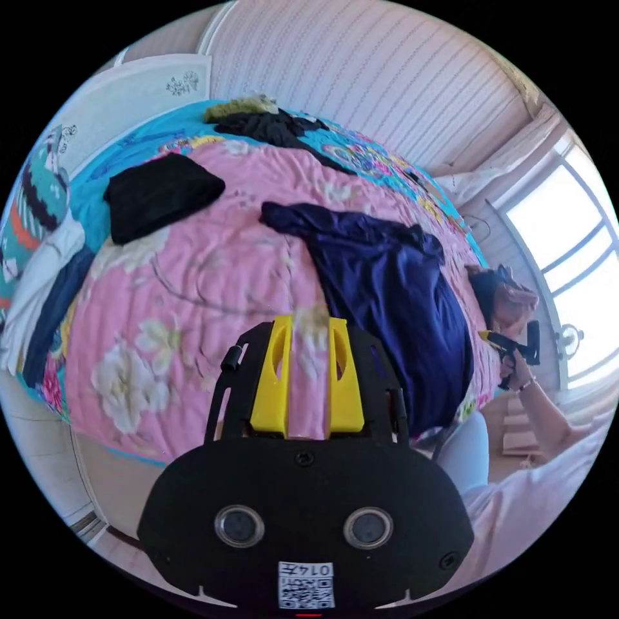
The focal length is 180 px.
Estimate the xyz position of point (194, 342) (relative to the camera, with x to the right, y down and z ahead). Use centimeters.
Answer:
(-16.2, 3.7, 21.8)

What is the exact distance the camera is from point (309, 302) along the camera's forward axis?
306mm

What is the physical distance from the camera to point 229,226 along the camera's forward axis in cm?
30.8

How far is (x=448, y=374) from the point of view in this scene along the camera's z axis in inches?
14.74

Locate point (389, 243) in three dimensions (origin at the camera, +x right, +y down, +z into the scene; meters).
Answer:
(0.224, -0.208, 0.472)

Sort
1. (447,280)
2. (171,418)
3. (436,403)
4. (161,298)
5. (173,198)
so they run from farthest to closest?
(447,280)
(436,403)
(173,198)
(161,298)
(171,418)

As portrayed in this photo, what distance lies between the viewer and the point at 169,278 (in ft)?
0.754

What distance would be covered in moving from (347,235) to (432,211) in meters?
0.897

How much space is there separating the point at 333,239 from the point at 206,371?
34.3 centimetres

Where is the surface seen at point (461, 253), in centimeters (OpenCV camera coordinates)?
(82.0, -34.4, 75.9)

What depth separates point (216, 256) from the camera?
27.6 centimetres

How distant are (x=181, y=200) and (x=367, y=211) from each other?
49.7cm

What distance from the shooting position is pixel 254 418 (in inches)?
2.43

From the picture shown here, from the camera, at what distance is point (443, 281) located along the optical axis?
1.678ft

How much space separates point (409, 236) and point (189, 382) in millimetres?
662

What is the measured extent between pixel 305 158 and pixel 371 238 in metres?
0.402

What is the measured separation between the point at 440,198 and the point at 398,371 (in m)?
1.652

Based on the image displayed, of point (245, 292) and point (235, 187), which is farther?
point (235, 187)

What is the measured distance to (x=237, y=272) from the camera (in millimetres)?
275

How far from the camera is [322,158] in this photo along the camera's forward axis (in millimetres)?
565

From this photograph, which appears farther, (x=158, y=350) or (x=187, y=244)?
(x=187, y=244)

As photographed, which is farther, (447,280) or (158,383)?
(447,280)

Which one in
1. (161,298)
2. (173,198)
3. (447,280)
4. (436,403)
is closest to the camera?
(161,298)
